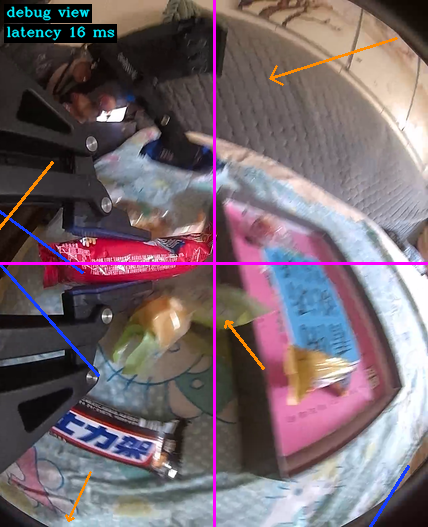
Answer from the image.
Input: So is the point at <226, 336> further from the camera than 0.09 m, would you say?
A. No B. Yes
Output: B
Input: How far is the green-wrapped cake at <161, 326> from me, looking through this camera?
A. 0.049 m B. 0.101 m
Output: B
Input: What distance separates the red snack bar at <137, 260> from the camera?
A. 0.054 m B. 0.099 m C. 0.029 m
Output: B
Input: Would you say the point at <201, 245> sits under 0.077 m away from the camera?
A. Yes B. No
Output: B
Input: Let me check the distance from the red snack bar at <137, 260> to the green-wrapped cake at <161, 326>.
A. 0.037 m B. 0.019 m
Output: A
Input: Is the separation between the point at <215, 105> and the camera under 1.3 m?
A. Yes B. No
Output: A
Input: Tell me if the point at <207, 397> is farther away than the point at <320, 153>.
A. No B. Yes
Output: A
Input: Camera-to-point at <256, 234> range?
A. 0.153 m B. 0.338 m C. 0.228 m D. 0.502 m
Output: C
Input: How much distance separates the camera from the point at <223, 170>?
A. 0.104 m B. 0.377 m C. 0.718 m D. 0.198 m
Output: B
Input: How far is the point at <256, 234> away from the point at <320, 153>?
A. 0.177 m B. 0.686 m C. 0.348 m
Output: B
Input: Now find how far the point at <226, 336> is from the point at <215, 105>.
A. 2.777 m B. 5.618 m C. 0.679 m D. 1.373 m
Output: C
